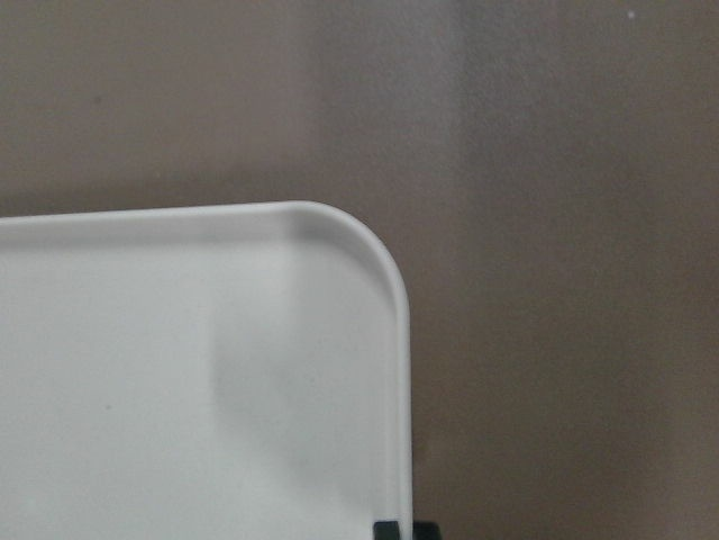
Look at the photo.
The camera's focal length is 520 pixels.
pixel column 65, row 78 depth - 24.1 cm
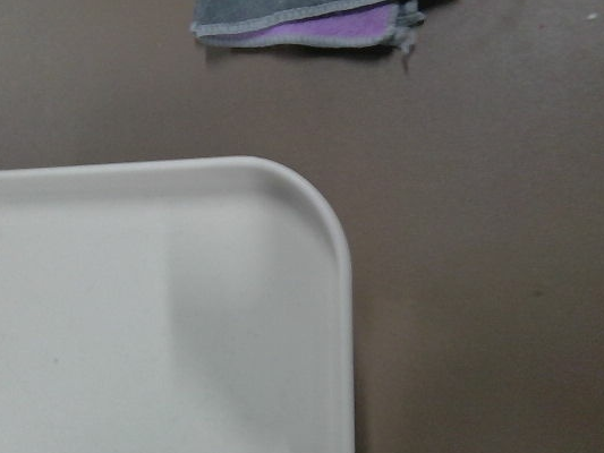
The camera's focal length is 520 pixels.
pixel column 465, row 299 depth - 24.1 cm
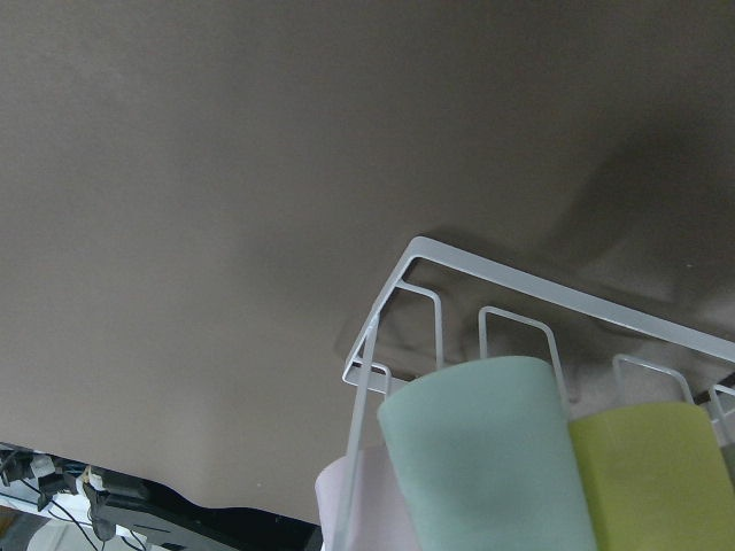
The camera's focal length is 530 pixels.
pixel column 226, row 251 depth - 30.3 cm
